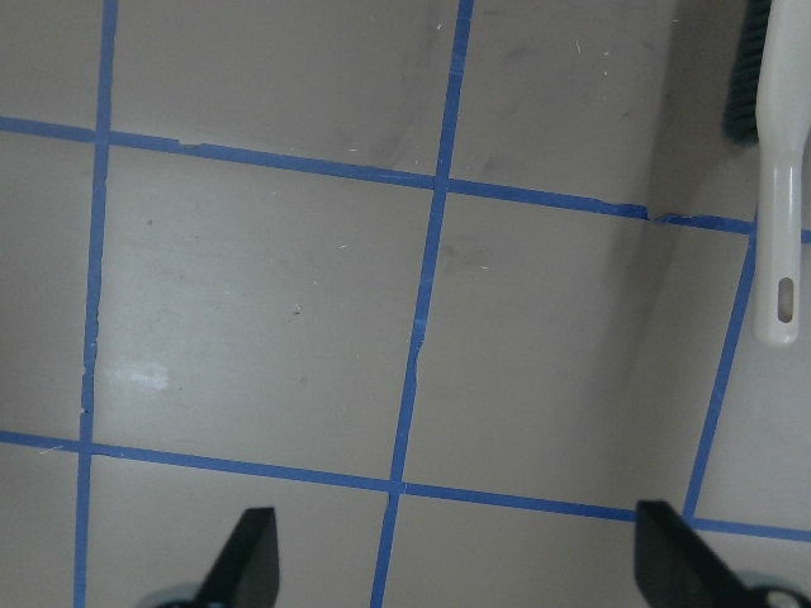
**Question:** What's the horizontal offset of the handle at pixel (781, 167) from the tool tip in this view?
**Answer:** Right: 21.8 centimeters.

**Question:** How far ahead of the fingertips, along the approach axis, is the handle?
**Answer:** Around 22.0 centimeters.

